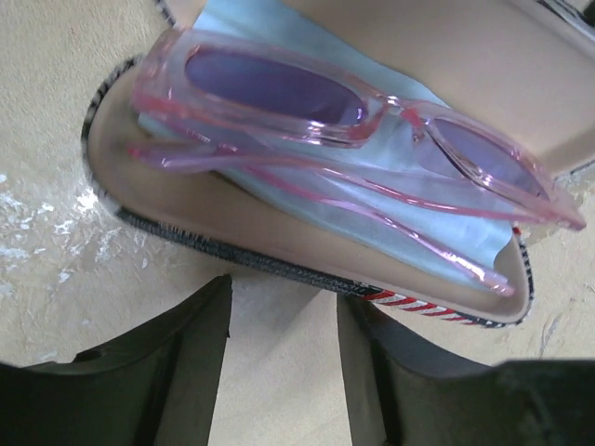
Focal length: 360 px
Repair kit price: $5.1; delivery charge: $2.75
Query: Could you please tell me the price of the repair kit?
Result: It is $5.1.
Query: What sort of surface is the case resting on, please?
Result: A shiny beige surface
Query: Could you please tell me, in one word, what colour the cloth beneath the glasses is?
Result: Blue
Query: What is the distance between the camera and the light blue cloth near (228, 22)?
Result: 0.113 meters
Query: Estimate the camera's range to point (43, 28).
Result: 0.111 meters
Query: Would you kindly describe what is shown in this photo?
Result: An open glasses case holds a pair of sunglasses with clear pink frames and purple lenses, lying on a light blue cloth. The case has a dark patterned edge with some red and white stripes, and it sits on a shiny beige surface. Two black gripper fingers reach in from the bottom of the picture.
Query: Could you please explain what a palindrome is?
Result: A palindrome is a word or phrase that reads the same forwards and backwards, such as "level".
